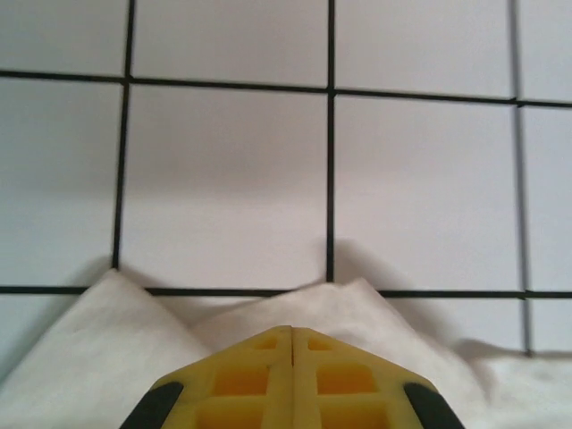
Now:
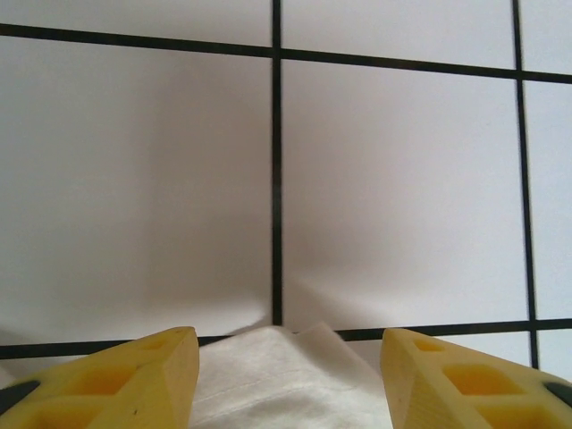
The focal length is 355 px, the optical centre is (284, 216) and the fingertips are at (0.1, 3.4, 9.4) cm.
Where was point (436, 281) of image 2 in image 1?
[445, 258]
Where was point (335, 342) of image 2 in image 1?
[371, 294]
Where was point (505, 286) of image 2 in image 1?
[502, 264]
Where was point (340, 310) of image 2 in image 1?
[375, 271]
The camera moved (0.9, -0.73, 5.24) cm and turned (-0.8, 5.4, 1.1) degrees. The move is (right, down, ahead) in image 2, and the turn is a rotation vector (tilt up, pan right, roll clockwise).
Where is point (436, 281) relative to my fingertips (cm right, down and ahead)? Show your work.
In image 1: (445, 258)
Lens distortion: small
Without the rotation = (445, 258) rotated by (0.8, -5.4, -1.1) degrees = (407, 249)
Disparity in y = 249 - 281 = -32 px
Pixels from centre = 249 - 216 = 33 px
Depth = (focal length · move down - pixels from centre · move ahead) / disparity = (355 · (-0.73) - 33 · 5.24) / (-32) = (-259.15 - 172.92) / (-32) = -432.07 / (-32) = 13.5 cm
Right of the camera = (x - centre x) · depth / focal length = (436 - 284) · 13.5 / 355 = 5.8 cm
Down from the camera = (y - centre y) · depth / focal length = (281 - 216) · 13.5 / 355 = 2.5 cm
Offset = (right, down, depth) - fingertips = (5.8, 2.5, 13.5) - (0.1, 3.4, 9.4) = (5.7, -0.9, 4.1) cm
Is that point where the fingertips would close? no
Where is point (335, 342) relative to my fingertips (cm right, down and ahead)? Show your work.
In image 1: (371, 294)
Lens distortion: small
Without the rotation = (371, 294) rotated by (0.8, -5.4, -1.1) degrees = (337, 286)
Disparity in y = 286 - 342 = -56 px
Pixels from centre = 286 - 216 = 70 px
Depth = (focal length · move down - pixels from centre · move ahead) / disparity = (355 · (-0.73) - 70 · 5.24) / (-56) = (-259.15 - 366.8) / (-56) = -625.95 / (-56) = 11.2 cm
Right of the camera = (x - centre x) · depth / focal length = (335 - 284) · 11.2 / 355 = 1.6 cm
Down from the camera = (y - centre y) · depth / focal length = (342 - 216) · 11.2 / 355 = 4.0 cm
Offset = (right, down, depth) - fingertips = (1.6, 4.0, 11.2) - (0.1, 3.4, 9.4) = (1.5, 0.6, 1.8) cm
Is that point where the fingertips would close? maybe
